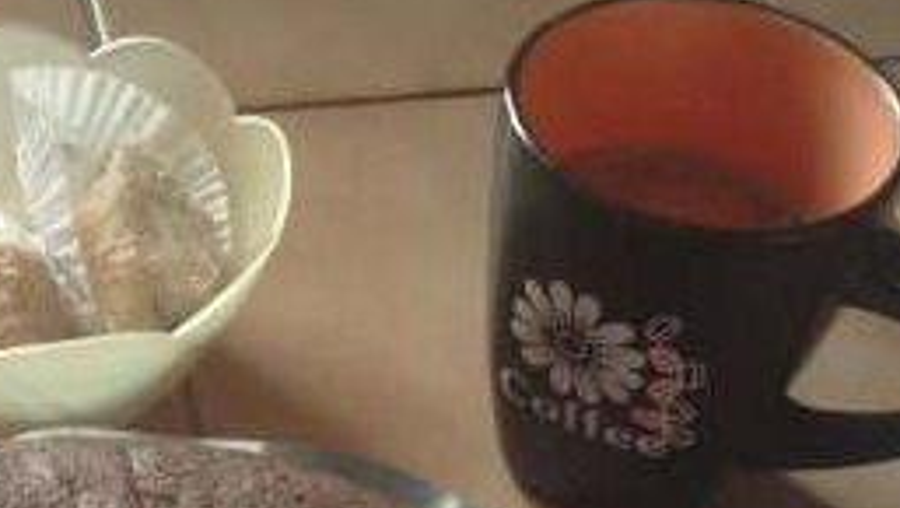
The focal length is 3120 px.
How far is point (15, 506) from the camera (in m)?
0.650
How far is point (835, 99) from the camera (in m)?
0.695
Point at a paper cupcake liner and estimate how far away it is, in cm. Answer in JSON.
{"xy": [85, 148], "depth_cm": 75.3}
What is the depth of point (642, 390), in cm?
68.9
